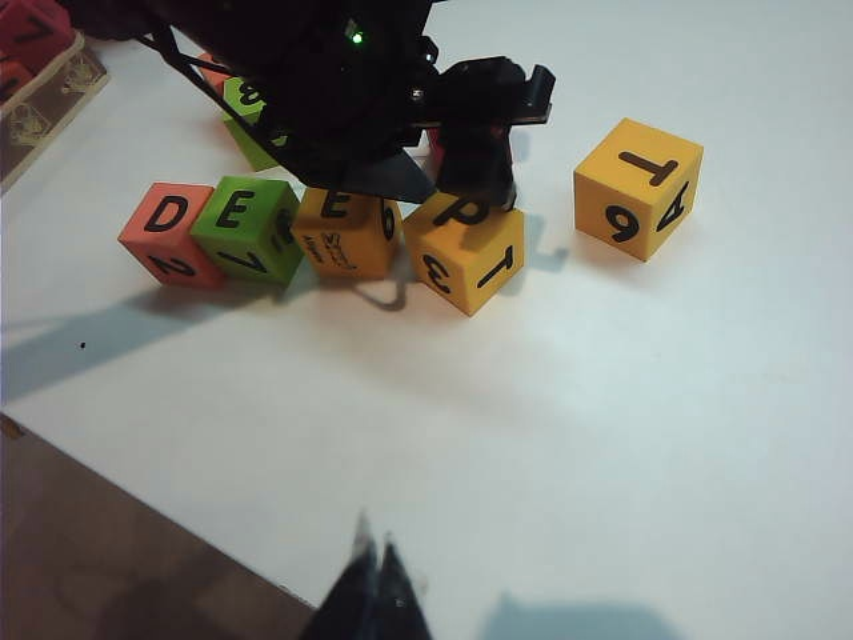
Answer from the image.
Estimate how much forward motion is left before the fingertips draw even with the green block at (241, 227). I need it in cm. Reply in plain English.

To be level with the green block at (241, 227), the gripper must still advance 29 cm.

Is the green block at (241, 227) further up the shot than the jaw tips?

Yes.

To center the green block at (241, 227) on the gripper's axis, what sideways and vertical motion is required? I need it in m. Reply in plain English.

Aligning the claw with the green block at (241, 227) in the gripper's frame takes 0.12 m to the left and 0.07 m down.

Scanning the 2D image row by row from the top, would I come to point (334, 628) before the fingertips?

No.

